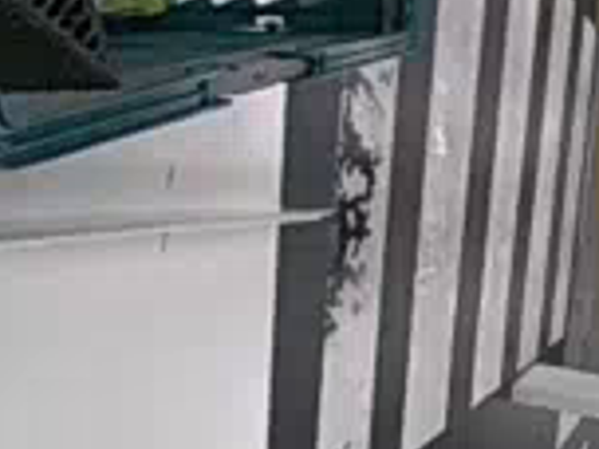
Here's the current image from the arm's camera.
(1) If I'm looking through this camera, how far away is the crate at pixel <179, 80>? Answer in centimeters. Say it as you would aloud.
Solution: Twenty-nine centimetres
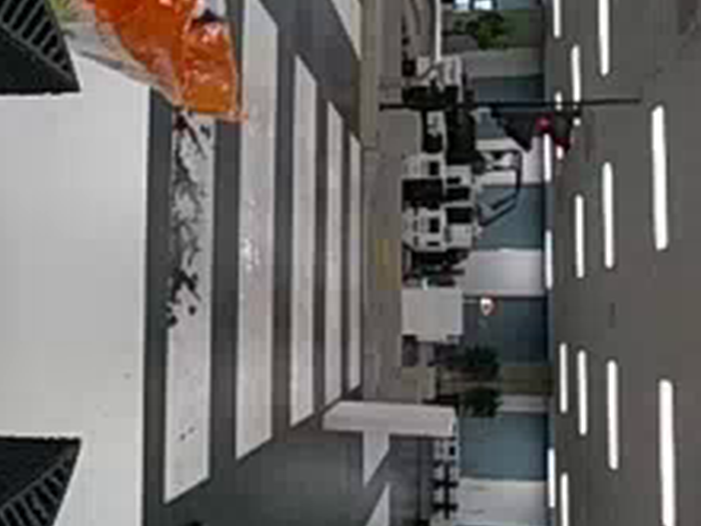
(2) If I'm looking through this camera, how far away is the surface at <645, 412>? Answer in centimeters. Say it as you would aloud.
Solution: Six hundred seventy-six centimetres
